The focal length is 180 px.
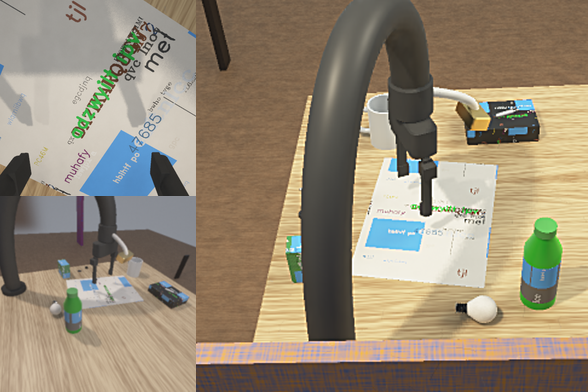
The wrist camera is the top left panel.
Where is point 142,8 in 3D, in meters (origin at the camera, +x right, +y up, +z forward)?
(0.037, 0.073, 0.150)

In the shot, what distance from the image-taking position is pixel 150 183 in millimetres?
201

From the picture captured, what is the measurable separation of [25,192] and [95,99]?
13.9 centimetres

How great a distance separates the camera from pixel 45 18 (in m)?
0.16

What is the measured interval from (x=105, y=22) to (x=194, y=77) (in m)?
0.09

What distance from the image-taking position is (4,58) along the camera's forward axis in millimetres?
167

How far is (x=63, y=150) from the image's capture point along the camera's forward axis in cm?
19.3

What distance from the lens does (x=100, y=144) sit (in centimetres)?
18.9

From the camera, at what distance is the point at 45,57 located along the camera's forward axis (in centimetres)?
16.5

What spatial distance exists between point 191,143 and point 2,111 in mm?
191

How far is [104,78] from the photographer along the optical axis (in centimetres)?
16.9

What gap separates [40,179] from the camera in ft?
0.67

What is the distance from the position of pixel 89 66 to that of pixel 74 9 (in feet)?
0.16

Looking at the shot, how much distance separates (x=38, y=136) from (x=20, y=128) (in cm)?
2.1

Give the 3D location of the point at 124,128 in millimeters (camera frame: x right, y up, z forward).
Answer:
(26, -30, 182)

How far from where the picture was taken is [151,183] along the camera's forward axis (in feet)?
0.66

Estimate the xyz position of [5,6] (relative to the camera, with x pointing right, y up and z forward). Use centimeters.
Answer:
(-7.7, 7.6, 15.4)
